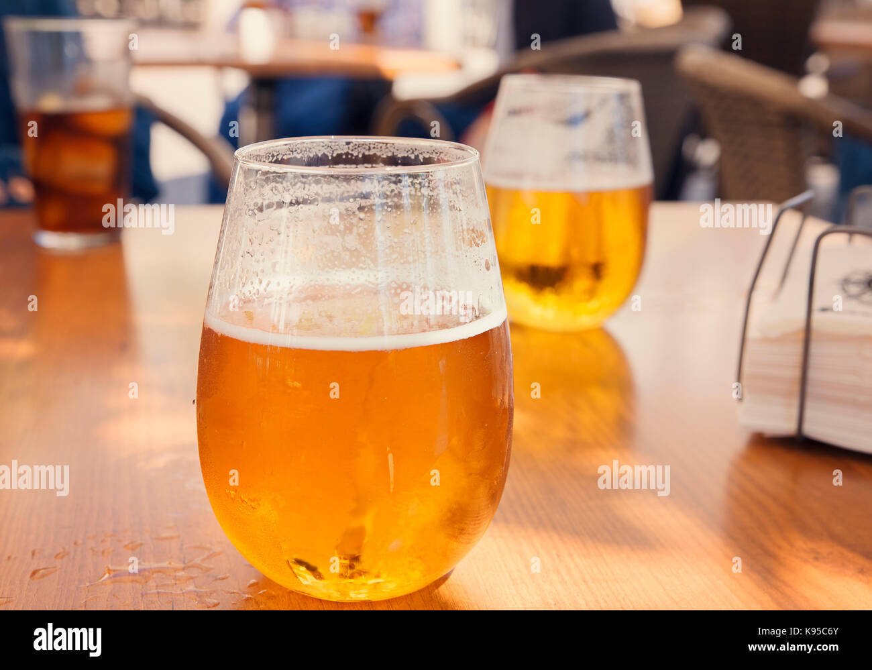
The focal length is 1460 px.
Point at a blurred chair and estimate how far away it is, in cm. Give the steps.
Position in the image: (595, 62)
Opposite edges: (378, 109), (721, 43)
Apparent span = sqrt((721 - 378)^2 + (109 - 43)^2) = 349 px
Actual span: about 50.0 cm
Depth = focal length * actual span / apparent span = 1460 * 50.0 / 349 = 209.2 cm
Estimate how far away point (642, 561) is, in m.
0.52
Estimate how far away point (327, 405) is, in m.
0.46
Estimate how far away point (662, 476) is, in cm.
59.2
